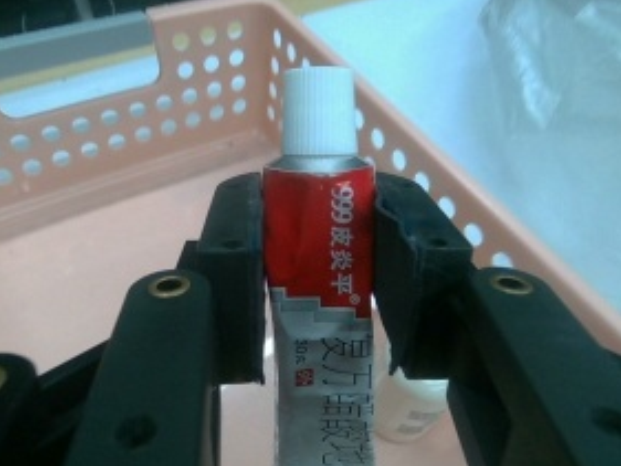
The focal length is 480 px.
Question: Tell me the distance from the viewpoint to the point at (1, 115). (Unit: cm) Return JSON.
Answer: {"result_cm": 21.6}

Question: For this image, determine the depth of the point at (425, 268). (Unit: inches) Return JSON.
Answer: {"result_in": 3.2}

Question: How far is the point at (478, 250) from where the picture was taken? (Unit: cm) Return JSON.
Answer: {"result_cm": 17.8}

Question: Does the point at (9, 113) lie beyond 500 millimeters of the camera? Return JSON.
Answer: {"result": false}

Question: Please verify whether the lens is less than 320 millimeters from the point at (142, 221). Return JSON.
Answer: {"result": true}

